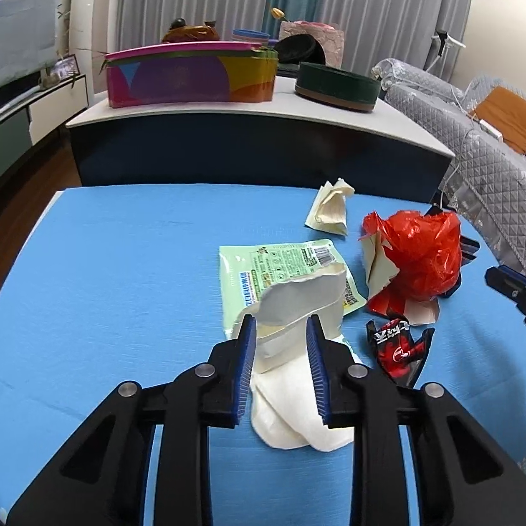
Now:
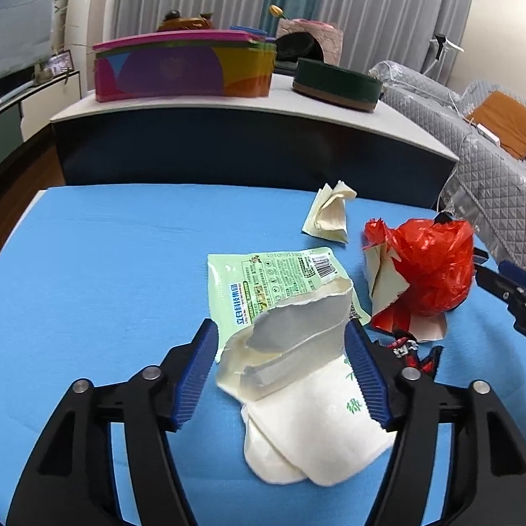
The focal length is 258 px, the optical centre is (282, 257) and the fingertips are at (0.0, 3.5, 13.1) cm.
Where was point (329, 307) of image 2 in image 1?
[325, 287]
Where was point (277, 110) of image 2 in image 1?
[280, 114]
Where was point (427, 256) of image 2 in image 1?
[414, 243]
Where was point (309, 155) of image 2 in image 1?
[310, 154]
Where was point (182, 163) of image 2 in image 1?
[191, 165]
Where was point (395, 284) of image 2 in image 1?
[387, 269]
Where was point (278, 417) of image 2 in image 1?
[282, 387]
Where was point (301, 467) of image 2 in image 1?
[303, 434]
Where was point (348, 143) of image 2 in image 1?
[347, 143]
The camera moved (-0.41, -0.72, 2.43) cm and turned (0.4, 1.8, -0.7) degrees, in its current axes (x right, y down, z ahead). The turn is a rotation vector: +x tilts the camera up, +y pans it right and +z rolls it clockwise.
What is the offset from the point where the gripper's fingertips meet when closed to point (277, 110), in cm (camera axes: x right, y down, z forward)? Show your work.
Match in image 1: (280, 114)
Lens distortion: too large to triangulate
Depth ≈ 25.2 cm
Right of the camera ≈ -0.6 cm
Down from the camera ≈ -16.3 cm
From the fingertips = (right, down, depth) − fingertips = (-0.6, -16.3, 25.2) − (0.0, 3.5, 13.1) = (-0.6, -19.8, 12.1) cm
Between the fingers? no
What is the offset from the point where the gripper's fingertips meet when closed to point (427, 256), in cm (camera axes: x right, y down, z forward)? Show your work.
Match in image 1: (414, 243)
Lens distortion: too large to triangulate
Depth ≈ 15.2 cm
Right of the camera ≈ 9.6 cm
Down from the camera ≈ -0.1 cm
From the fingertips = (right, down, depth) − fingertips = (9.6, -0.1, 15.2) − (0.0, 3.5, 13.1) = (9.6, -3.6, 2.1) cm
Between the fingers? no
